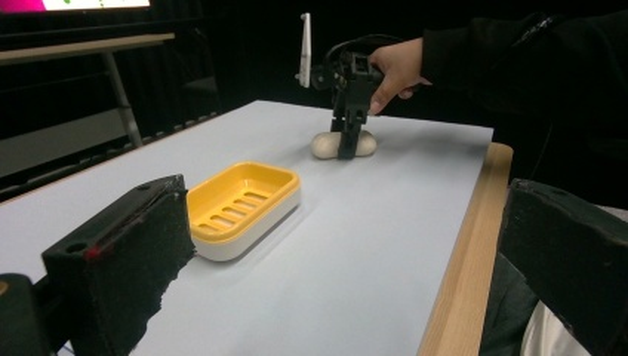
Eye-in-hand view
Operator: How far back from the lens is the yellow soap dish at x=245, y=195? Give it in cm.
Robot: 37.3 centimetres
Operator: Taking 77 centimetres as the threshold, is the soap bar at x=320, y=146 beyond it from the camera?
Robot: No
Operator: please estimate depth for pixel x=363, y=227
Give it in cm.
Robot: 32.3 centimetres
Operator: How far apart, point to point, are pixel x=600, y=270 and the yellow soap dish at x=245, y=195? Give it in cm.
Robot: 33.9 centimetres
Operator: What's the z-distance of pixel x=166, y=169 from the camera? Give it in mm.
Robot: 464 millimetres
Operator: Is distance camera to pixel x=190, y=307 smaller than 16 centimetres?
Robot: No
